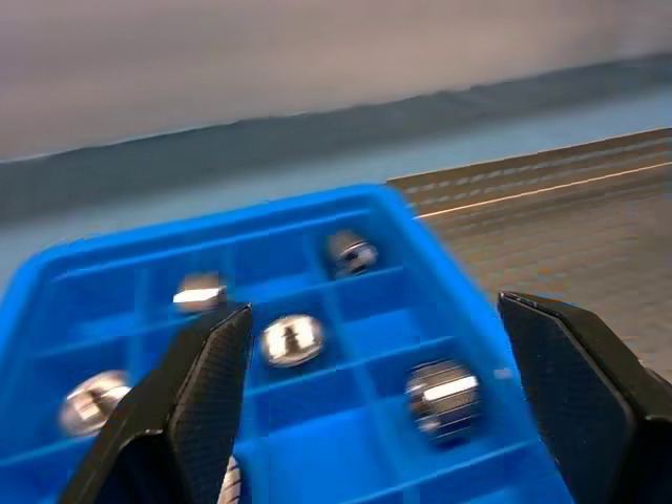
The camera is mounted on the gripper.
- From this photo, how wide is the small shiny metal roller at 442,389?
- Something like 0.032 m.
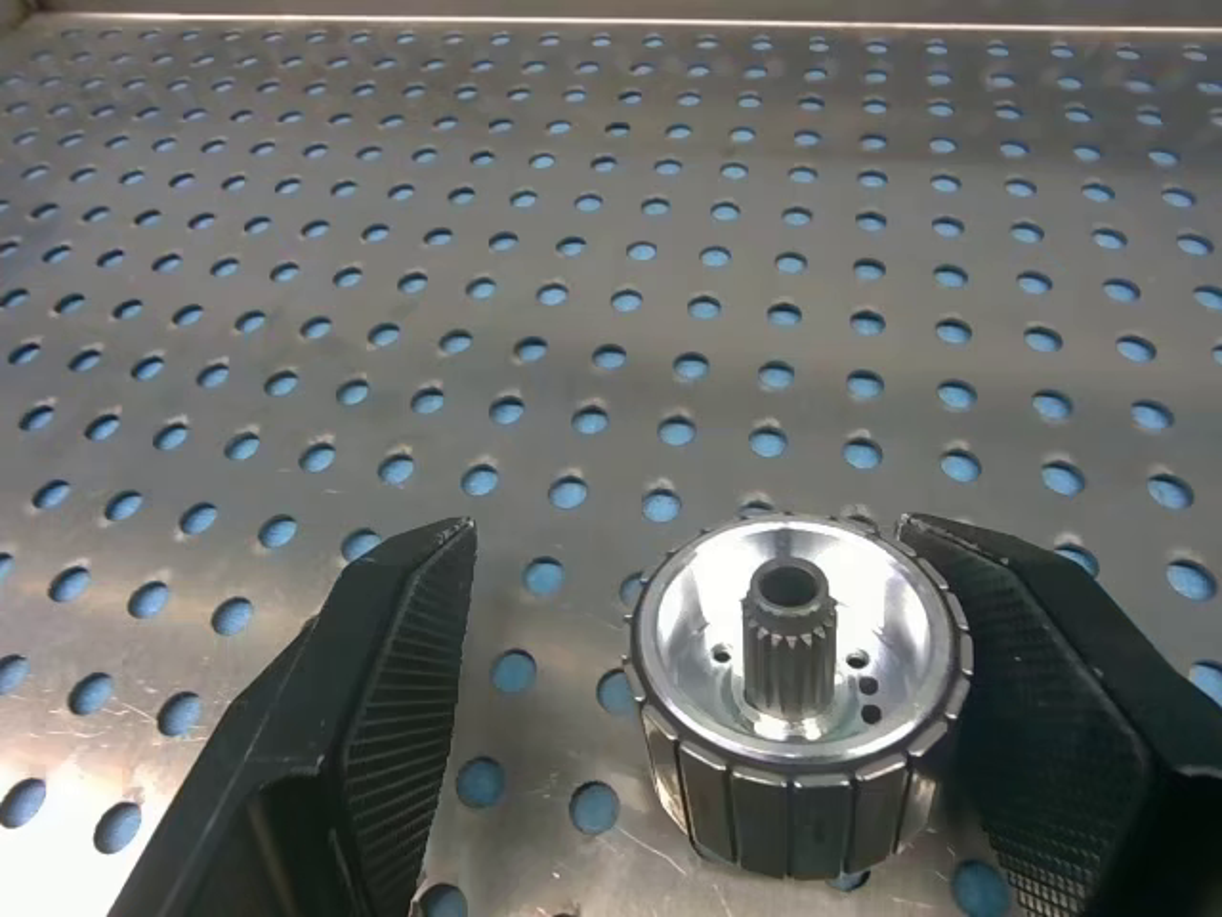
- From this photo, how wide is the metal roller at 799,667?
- Something like 0.033 m.
